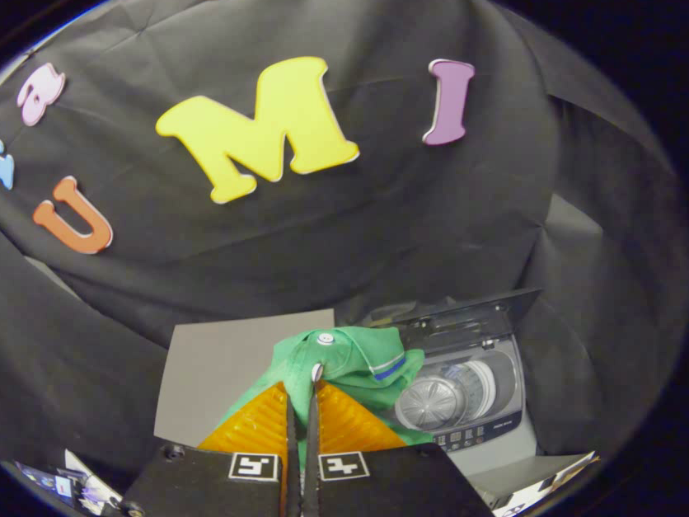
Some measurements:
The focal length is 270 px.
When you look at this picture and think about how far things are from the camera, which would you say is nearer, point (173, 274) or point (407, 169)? Should be point (407, 169).
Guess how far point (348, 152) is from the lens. About 21.2in from the camera.
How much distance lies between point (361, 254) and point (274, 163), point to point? Best guess: 19.2in.
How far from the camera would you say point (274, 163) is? 20.5in from the camera.
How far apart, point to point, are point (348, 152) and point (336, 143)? About 1.5in.
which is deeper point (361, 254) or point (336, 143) Looks like point (361, 254).
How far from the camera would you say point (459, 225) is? Looks like 34.4in.
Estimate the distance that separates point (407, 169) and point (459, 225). I'd say 14.2in.
